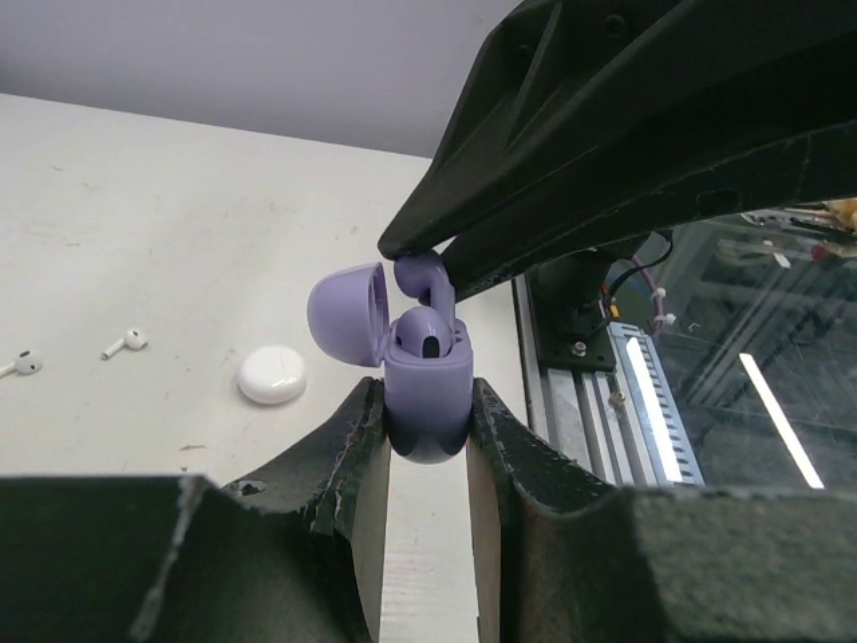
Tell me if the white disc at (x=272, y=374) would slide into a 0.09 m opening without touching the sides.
yes

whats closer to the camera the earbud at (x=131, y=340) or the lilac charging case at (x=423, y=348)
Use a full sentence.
Of the earbud at (x=131, y=340) and the lilac charging case at (x=423, y=348), the lower depth value goes to the lilac charging case.

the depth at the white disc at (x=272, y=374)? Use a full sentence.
The white disc at (x=272, y=374) has a depth from the camera of 37.8 cm.

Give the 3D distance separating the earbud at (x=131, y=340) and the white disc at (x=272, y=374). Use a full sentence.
The real-world distance between the earbud at (x=131, y=340) and the white disc at (x=272, y=374) is approximately 11.6 cm.

